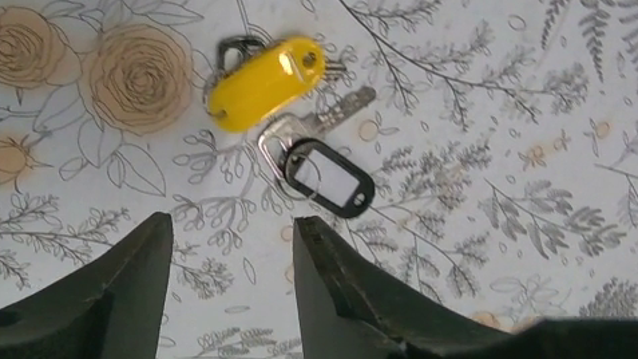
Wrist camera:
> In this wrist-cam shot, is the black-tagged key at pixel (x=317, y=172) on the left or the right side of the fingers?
Right
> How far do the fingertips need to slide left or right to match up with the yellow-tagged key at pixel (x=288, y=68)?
2.1 centimetres to the right
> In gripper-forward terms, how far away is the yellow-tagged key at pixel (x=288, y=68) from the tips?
6.9 centimetres
